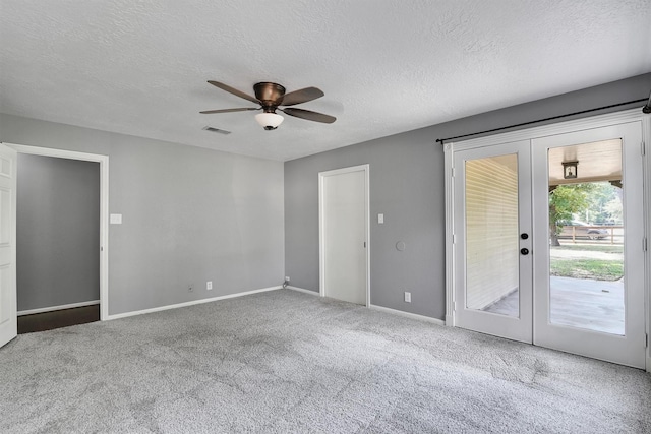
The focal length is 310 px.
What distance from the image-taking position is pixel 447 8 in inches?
70.6

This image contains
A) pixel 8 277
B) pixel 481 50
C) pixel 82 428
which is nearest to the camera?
pixel 82 428

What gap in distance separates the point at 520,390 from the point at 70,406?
3.15 meters

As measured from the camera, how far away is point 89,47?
2152 millimetres

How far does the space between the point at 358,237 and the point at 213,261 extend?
7.81 feet

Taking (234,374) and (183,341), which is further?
(183,341)

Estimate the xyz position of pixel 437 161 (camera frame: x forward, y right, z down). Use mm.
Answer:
(3828, 1393, -694)

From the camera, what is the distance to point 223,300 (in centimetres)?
496

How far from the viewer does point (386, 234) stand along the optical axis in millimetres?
4375

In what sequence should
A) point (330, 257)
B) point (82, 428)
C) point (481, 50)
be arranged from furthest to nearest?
point (330, 257) → point (481, 50) → point (82, 428)

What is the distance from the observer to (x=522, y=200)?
317 cm

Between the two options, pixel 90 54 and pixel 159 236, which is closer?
pixel 90 54

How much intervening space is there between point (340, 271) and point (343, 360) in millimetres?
2371

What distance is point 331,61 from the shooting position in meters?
2.36

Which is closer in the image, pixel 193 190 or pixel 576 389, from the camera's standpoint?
pixel 576 389

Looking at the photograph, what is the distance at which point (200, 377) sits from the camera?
2455 millimetres

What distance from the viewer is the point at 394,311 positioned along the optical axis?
4.24 m

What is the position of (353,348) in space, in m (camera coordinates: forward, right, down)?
(3.04, 0.28, 1.29)

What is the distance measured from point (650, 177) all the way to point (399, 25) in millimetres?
2447

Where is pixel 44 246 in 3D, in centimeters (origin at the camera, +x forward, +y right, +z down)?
(465, -423, 44)

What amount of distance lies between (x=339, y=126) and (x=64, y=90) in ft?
9.15

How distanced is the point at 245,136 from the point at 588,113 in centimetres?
385

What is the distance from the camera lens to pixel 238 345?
10.2ft
